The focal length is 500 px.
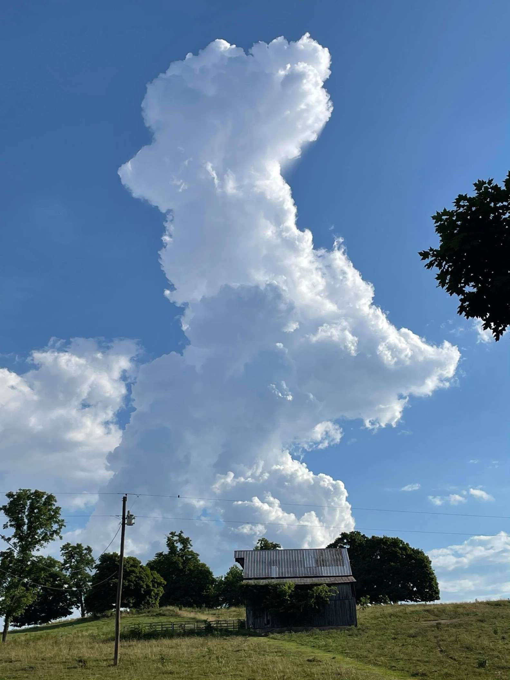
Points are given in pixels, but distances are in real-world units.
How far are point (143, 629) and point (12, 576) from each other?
13.3 m

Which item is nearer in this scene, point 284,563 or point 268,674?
point 268,674

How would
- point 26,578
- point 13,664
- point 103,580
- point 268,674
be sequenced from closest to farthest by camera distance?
point 268,674 → point 13,664 → point 26,578 → point 103,580

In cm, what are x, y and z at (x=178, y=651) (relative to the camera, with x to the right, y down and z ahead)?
(-565, 2293, 3653)

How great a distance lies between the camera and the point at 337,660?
3183 cm

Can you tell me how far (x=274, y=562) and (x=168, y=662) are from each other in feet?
84.9

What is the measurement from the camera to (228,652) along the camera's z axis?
3591cm

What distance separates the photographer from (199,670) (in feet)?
95.1

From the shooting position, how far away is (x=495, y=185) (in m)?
18.6

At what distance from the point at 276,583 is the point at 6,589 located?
26.0 m

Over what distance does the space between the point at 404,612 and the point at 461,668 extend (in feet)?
109

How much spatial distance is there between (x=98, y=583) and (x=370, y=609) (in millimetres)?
37896

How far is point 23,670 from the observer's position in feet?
102

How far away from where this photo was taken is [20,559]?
47.3m

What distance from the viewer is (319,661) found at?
1214 inches

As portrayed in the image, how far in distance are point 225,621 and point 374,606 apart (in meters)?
24.7

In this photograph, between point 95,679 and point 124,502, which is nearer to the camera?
point 95,679

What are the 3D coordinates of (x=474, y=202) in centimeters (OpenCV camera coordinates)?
(826, -516, 1866)

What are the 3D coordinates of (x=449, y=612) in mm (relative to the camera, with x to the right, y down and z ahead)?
(21422, 29948, 54531)

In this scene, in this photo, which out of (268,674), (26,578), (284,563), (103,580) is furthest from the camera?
(103,580)

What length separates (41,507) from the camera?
159 feet

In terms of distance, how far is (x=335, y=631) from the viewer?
47812mm
